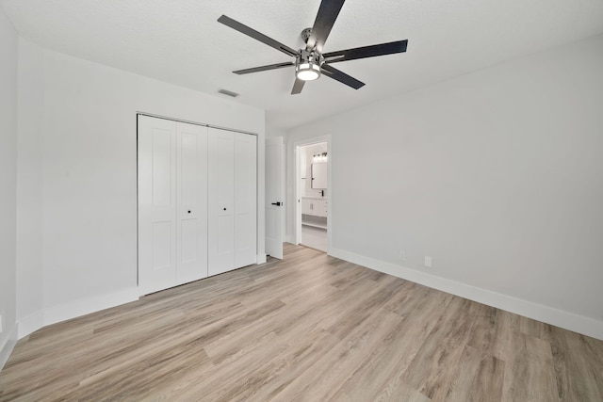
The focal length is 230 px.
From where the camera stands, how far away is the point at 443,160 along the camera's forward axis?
113 inches

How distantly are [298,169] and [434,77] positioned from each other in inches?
115

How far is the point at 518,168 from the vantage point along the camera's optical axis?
2346 mm

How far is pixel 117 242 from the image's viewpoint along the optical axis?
2.53 metres

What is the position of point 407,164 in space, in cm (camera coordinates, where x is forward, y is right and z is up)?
(320, 150, 52)

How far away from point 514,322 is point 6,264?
4477 mm

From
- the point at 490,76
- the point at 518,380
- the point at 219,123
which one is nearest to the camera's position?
the point at 518,380

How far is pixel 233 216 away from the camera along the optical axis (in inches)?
138

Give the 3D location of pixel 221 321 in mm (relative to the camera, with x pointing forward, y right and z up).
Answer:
(2221, -784, -1188)

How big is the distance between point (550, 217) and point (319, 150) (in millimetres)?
5762

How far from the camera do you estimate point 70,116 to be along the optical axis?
2.25 metres

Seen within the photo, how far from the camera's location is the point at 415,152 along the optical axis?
10.2 ft

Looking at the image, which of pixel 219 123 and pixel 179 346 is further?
pixel 219 123

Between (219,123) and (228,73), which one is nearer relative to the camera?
(228,73)

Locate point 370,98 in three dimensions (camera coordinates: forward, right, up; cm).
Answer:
(336, 103, 153)

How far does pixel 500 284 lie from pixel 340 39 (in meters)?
3.01

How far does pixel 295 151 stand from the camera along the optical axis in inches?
196

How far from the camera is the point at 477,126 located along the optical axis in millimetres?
2592

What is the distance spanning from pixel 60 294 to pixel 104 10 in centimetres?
258

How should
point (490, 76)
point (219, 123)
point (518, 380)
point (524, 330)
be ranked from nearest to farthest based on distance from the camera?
1. point (518, 380)
2. point (524, 330)
3. point (490, 76)
4. point (219, 123)

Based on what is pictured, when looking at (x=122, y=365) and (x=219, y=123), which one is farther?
(x=219, y=123)

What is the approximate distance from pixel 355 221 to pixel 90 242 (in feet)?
11.5

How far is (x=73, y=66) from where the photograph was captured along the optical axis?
2.26 meters
